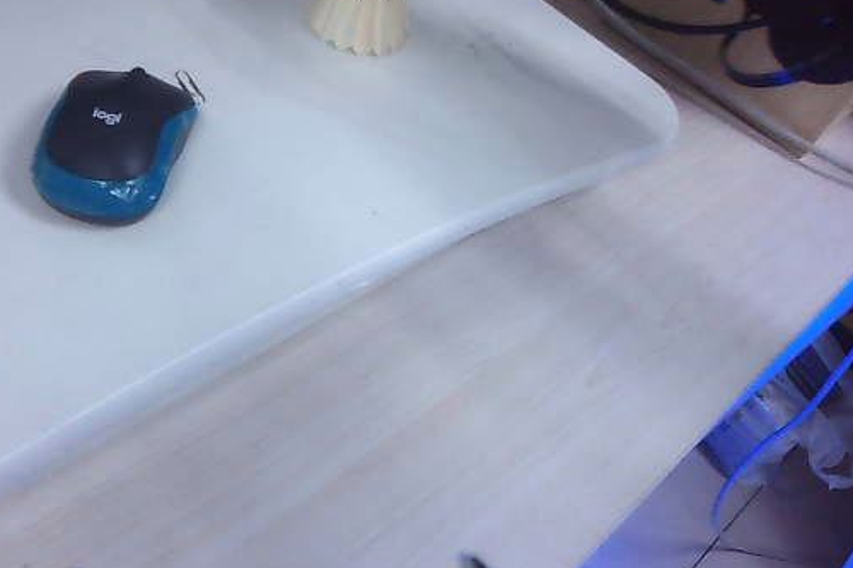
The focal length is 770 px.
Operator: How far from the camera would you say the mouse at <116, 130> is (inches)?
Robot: 12.7 inches from the camera.
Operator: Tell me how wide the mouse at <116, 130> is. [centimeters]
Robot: About 5.3 centimeters, judging by the image.
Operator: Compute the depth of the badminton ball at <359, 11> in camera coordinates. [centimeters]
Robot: 44.6 centimeters, roughly.
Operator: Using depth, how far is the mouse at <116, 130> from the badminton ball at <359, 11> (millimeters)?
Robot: roughly 185 millimeters
